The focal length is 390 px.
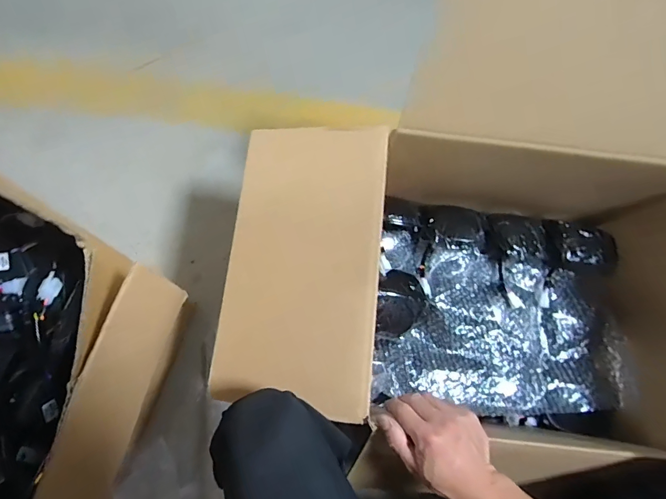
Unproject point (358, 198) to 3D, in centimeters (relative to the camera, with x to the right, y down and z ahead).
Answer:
(3.5, -7.4, 57.7)

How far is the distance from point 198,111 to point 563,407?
111.5 cm

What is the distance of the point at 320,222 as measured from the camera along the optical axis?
1.943 feet

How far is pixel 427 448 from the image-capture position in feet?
1.470

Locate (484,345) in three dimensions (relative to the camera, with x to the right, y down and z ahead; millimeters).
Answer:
(276, 178, 763)

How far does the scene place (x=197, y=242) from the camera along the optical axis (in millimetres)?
918

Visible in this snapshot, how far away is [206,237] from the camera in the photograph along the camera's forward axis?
3.041 ft

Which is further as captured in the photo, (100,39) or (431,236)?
(100,39)

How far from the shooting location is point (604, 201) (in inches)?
29.34

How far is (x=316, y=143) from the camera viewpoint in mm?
604

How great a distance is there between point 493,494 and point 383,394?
0.868ft

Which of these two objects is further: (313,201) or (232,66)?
(232,66)

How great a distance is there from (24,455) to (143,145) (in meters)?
0.682

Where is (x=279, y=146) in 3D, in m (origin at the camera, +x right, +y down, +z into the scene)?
(-0.086, -0.163, 0.614)

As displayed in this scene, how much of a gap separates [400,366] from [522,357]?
22.8cm

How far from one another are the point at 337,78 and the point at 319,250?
2.191 feet

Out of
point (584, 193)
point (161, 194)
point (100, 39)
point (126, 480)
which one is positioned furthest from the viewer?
point (100, 39)

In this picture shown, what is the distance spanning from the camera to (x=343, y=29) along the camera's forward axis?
1.012m

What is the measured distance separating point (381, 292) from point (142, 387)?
0.416 metres

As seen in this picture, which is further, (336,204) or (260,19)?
(260,19)

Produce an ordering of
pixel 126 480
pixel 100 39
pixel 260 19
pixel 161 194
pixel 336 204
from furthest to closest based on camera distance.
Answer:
pixel 100 39 > pixel 260 19 > pixel 161 194 > pixel 126 480 > pixel 336 204

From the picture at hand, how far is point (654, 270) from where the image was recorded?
2.484ft

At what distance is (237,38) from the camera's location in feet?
3.465
